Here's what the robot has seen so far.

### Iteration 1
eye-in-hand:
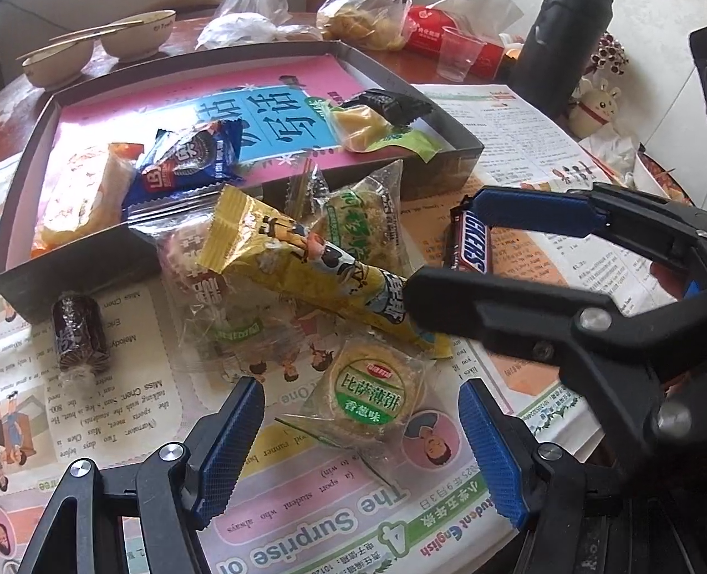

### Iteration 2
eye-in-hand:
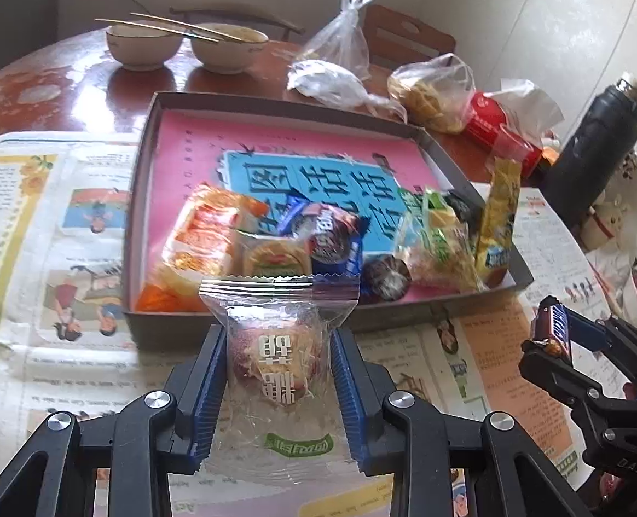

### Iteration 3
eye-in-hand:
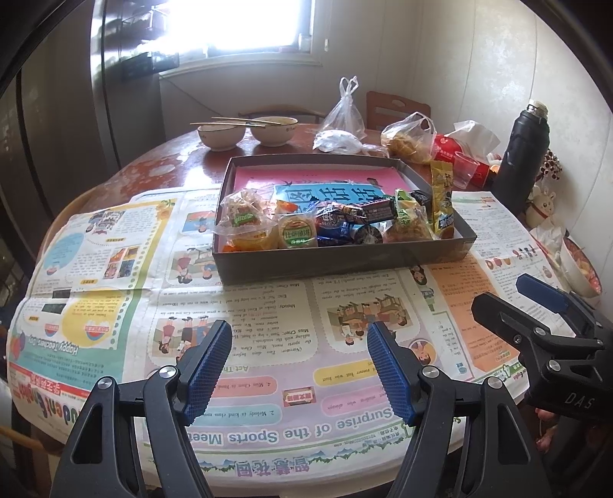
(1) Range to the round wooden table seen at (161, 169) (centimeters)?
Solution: 41.2cm
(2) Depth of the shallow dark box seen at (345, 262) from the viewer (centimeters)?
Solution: 22.0cm
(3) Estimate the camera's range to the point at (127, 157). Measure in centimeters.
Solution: 70.5cm
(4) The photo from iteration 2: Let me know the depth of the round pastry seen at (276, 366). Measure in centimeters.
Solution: 9.4cm
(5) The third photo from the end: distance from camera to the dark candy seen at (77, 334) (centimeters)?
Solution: 10.2cm
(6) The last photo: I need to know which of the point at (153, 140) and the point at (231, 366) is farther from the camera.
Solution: the point at (153, 140)
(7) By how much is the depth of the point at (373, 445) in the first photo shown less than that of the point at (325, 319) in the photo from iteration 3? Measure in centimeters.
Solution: 7.0cm
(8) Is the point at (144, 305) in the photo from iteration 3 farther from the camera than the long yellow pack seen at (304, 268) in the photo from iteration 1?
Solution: yes
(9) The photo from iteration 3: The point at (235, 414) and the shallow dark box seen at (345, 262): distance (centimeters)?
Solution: 16.1cm
